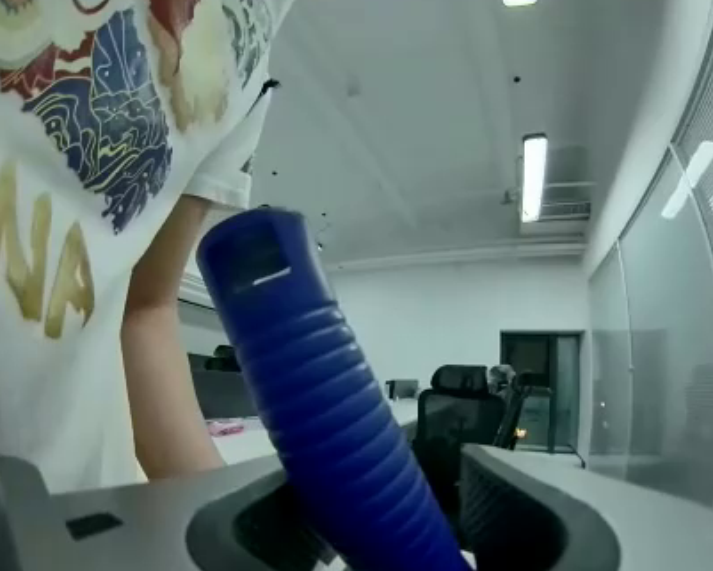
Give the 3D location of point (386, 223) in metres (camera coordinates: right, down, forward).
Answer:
(0.528, -1.127, 4.775)

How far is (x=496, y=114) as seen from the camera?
2485mm

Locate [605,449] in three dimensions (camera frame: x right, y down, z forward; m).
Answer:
(2.593, 1.706, 1.766)

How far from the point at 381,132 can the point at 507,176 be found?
185.6 cm

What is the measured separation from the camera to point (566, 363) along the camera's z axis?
308.8cm

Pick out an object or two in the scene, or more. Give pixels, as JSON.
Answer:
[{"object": "blue ribbed grip", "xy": [331, 394]}]

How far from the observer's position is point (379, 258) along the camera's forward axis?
4.877 meters

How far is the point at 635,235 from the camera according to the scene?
154.7 cm

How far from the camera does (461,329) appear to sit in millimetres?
3859

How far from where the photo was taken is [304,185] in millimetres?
4071

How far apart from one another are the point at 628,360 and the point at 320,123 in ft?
13.319

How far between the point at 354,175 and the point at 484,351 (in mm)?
3213

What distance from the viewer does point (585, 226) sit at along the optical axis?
9.592 feet

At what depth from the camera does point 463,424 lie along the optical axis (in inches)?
49.91

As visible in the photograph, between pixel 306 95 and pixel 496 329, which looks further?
pixel 496 329

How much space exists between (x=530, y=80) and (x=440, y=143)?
1.260m

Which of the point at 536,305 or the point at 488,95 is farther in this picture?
the point at 536,305
